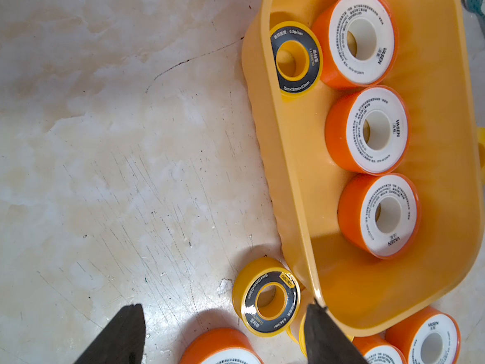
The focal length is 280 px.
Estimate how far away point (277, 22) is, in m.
0.224
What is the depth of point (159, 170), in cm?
20.6
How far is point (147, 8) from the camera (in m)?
0.197
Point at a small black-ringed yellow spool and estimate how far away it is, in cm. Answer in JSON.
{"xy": [265, 277], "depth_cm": 21.8}
